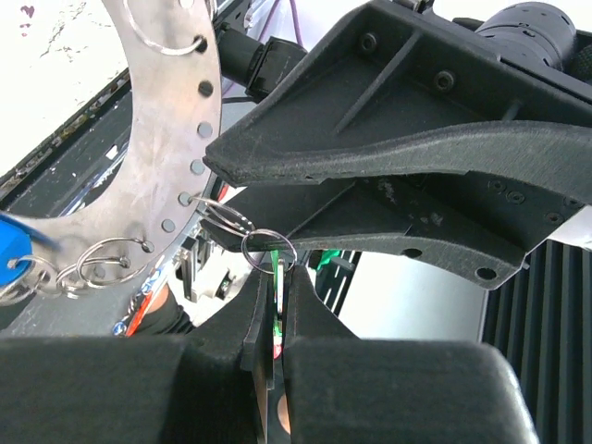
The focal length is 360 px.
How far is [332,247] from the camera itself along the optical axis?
0.140 m

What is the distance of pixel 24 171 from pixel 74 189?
0.072m

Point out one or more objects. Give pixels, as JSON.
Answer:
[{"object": "keyring", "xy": [244, 245]}]

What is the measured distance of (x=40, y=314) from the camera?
404 mm

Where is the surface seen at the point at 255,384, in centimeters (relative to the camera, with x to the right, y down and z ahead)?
(-0.9, 3.2, 7.3)

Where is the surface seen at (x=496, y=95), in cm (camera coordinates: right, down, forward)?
(6.3, -4.1, 11.4)

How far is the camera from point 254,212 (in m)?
0.136

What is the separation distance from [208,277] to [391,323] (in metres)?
2.235

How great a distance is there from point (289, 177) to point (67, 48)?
0.267 meters

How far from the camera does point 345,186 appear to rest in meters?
0.149

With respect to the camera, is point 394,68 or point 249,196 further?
point 249,196

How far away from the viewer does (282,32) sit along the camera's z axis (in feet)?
2.510

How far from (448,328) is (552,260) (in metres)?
0.952

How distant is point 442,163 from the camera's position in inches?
4.19

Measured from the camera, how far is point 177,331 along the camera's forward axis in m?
1.195

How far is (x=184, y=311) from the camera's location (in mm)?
1258

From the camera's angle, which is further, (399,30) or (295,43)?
(295,43)

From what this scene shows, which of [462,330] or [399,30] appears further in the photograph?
[462,330]
